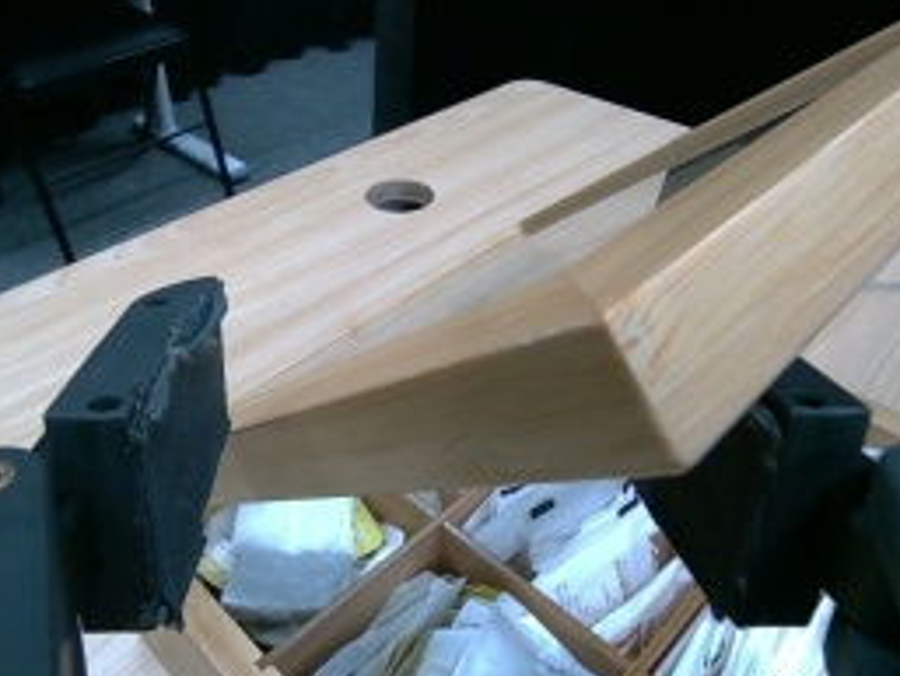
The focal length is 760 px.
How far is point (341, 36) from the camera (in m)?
2.937
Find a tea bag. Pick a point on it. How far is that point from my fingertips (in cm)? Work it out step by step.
Where the fingertips would meet: at (439, 367), depth ≈ 11.2 cm
Tea bag: at (295, 534), depth ≈ 24.7 cm
Forward = object depth - fingertip depth = 24.7 - 11.2 = 13.5 cm
Right of the fingertips ≈ -3.5 cm
Down from the fingertips ≈ 5.6 cm
Total distance = sqrt(forward^2 + right^2 + down^2) = sqrt(13.5^2 + (-3.5)^2 + 5.6^2) = 15.0 cm
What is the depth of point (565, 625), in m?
0.207
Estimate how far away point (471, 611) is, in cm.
21.6
